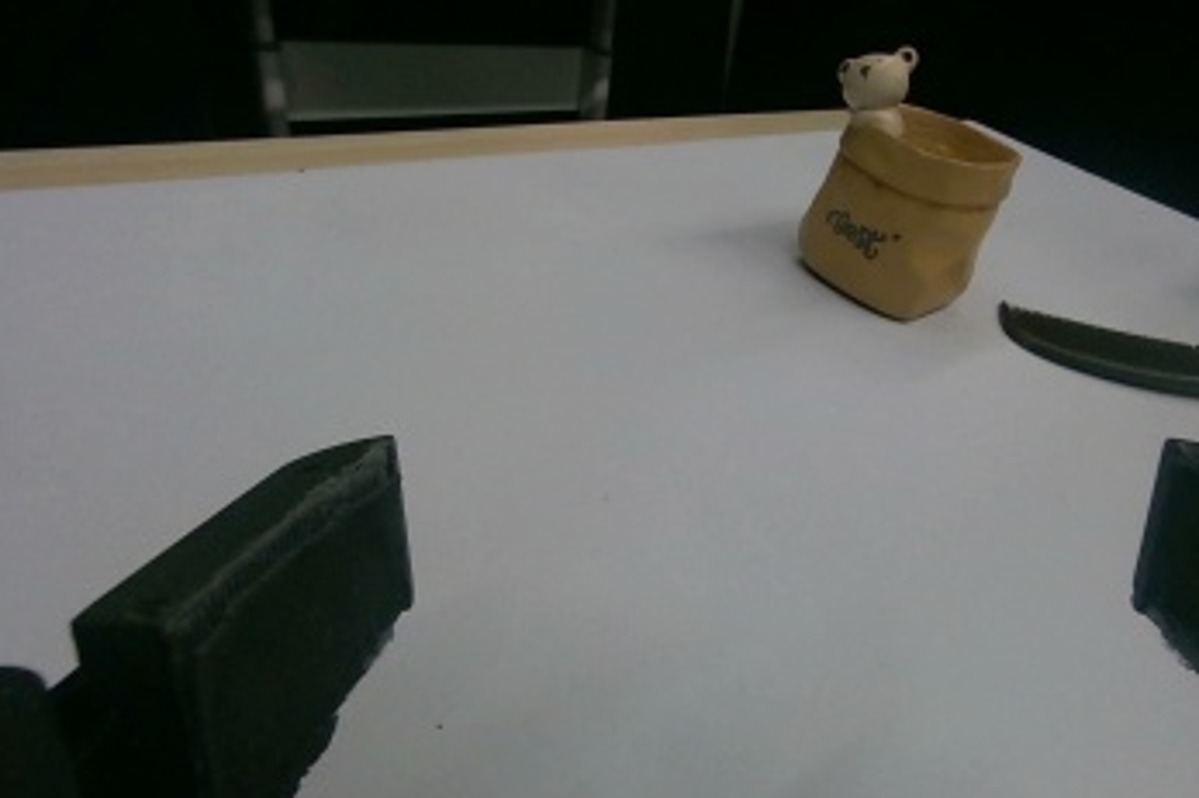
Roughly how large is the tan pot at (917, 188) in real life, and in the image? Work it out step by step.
True size ≈ 10.2 cm
Edges: (861, 302), (949, 118)
Apparent size = √((949 − 861)² + (302 − 118)²) = 204 px
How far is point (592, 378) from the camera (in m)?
0.28
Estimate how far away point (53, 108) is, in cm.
109.5
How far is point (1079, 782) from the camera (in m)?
0.18
